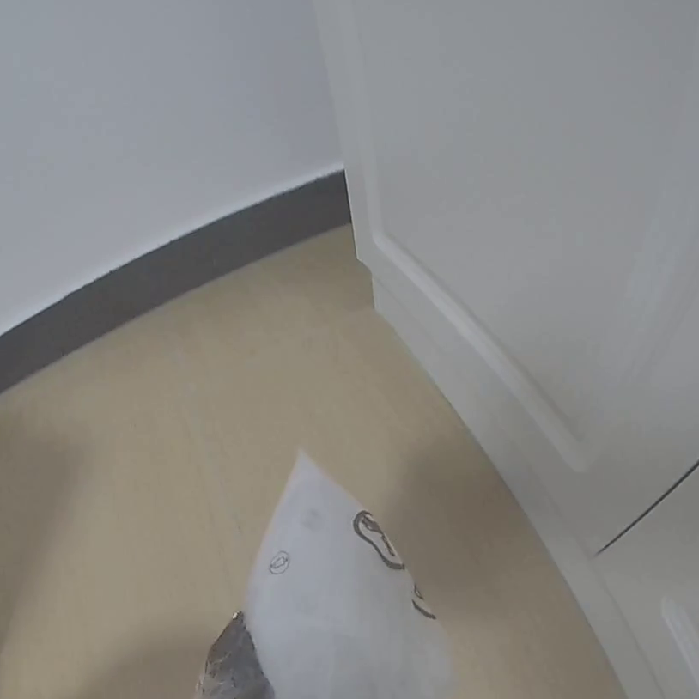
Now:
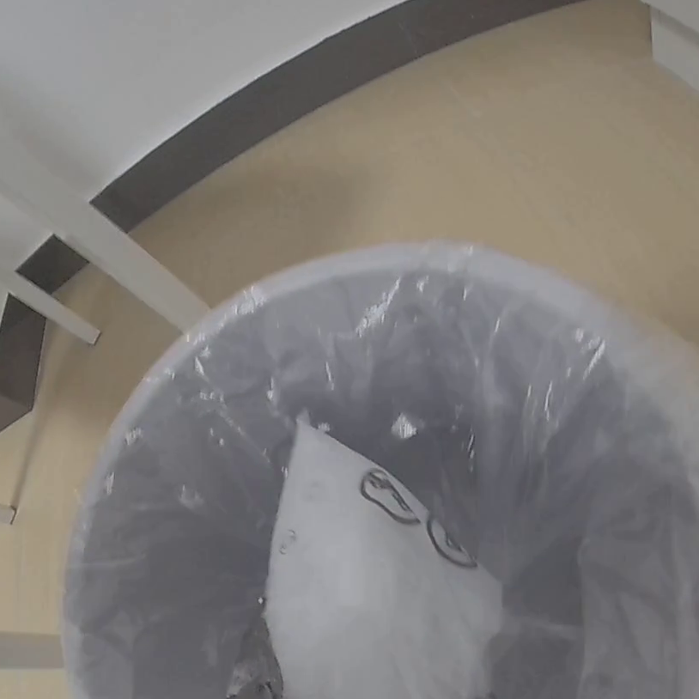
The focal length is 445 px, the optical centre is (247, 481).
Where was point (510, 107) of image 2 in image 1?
[221, 380]
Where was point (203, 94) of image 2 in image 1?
out of view
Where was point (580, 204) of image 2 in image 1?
[254, 508]
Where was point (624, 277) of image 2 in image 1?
hidden
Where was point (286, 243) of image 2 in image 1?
[15, 517]
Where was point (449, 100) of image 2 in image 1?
[173, 365]
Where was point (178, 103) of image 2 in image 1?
out of view
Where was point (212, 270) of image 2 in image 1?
out of view
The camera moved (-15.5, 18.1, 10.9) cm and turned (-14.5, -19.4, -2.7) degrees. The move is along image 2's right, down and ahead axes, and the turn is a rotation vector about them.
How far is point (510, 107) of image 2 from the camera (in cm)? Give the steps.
In image 1: (221, 380)
Lens distortion: too large to triangulate
Depth by eye ~ 37.9 cm
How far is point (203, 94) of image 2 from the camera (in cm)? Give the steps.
In image 1: out of view, so can't triangulate
Depth by eye ~ 53.0 cm
